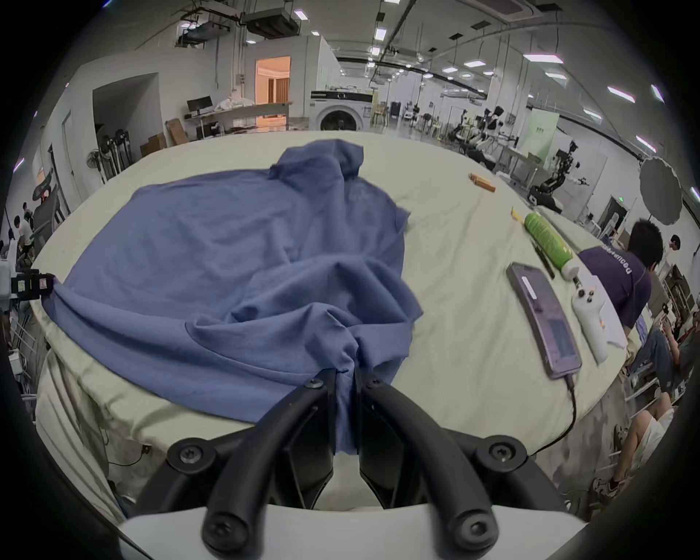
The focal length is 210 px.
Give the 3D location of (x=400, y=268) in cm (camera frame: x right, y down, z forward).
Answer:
(5.4, -1.2, 21.6)

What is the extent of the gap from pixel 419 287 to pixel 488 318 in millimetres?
81

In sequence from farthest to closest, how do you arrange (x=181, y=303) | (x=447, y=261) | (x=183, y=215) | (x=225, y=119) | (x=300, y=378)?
(x=225, y=119), (x=183, y=215), (x=447, y=261), (x=181, y=303), (x=300, y=378)

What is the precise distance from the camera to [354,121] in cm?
161.5

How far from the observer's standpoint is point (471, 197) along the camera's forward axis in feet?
1.322

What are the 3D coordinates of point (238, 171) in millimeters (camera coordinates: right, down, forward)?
(-237, -231, 360)

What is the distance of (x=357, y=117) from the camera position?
5.127ft

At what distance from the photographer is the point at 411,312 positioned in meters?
0.159

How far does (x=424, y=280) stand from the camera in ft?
0.681

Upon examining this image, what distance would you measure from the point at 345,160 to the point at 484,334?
1.159ft

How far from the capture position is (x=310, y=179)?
1.032 feet

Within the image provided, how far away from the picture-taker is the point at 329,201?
278 millimetres

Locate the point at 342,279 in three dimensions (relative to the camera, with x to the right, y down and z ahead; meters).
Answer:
(-0.006, -0.001, 0.157)

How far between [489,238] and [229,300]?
1.211ft

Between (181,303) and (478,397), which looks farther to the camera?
(181,303)

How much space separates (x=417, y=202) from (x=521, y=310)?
241 mm

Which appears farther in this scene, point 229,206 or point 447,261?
point 229,206

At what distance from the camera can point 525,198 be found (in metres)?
2.757

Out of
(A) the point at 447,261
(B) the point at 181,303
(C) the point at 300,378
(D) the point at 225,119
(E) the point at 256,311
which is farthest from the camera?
(D) the point at 225,119

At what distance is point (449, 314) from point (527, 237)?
0.332m

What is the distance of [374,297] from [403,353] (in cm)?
4.1

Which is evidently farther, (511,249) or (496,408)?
(511,249)

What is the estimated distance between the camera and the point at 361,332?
0.383 feet
